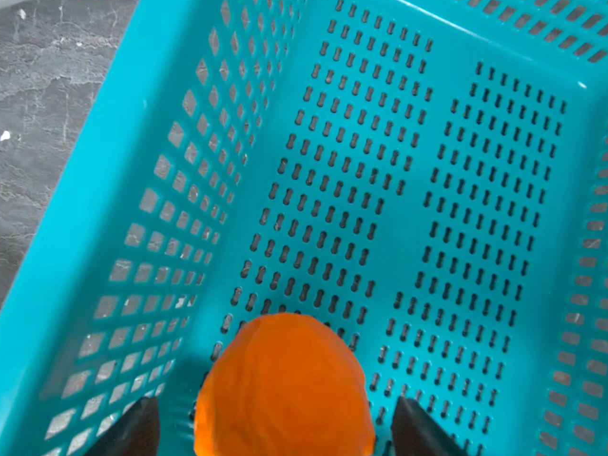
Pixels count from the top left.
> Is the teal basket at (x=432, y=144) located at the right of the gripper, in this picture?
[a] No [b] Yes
[b] Yes
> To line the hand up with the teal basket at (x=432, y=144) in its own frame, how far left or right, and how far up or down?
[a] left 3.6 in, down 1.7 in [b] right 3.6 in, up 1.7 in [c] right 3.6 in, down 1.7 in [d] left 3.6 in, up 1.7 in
[b] right 3.6 in, up 1.7 in
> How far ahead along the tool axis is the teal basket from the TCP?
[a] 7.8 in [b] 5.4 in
[b] 5.4 in
